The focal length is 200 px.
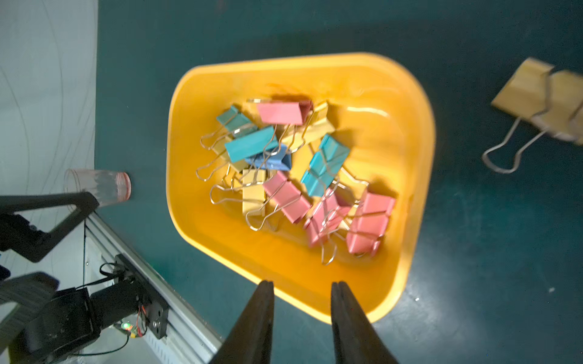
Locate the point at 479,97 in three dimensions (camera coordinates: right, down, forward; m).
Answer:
(0.133, -0.054, 0.147)

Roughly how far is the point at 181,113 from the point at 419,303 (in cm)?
28.5

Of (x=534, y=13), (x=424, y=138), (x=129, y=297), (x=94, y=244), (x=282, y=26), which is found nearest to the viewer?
(x=424, y=138)

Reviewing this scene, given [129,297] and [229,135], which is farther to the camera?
[129,297]

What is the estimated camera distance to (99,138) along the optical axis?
494 mm

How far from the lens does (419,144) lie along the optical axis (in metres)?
0.11

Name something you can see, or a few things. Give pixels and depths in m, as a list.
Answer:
- yellow clip (532, 91): 0.126 m

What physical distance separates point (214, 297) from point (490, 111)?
36.8 cm

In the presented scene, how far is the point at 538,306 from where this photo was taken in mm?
137

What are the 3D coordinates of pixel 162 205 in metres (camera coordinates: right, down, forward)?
(-0.237, 0.044, 0.364)

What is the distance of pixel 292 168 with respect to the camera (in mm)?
224

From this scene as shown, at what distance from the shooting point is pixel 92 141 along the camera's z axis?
0.52 meters

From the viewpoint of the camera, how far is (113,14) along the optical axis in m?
0.43

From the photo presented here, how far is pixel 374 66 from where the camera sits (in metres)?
0.12

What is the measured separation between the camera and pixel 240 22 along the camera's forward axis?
0.839 ft

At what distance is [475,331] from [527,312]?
35 mm

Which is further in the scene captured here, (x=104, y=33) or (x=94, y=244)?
(x=94, y=244)

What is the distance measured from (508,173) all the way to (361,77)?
0.12 metres
